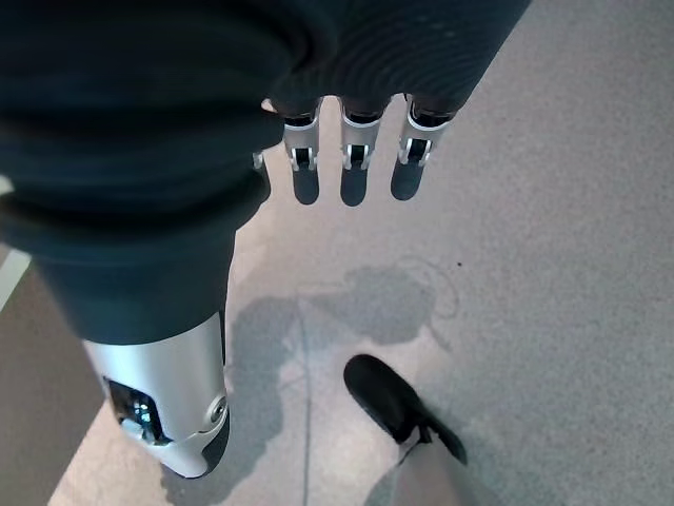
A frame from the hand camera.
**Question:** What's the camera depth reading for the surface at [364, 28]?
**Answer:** 2.9 inches

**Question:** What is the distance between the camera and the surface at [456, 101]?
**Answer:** 4.3 inches

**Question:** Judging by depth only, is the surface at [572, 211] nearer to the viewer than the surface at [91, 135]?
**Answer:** no

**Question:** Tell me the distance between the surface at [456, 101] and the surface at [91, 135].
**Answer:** 4.1 inches

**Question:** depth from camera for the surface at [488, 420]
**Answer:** 17.7 inches

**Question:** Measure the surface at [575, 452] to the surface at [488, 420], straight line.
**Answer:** 4.2 inches

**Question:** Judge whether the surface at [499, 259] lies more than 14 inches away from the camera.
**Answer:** yes

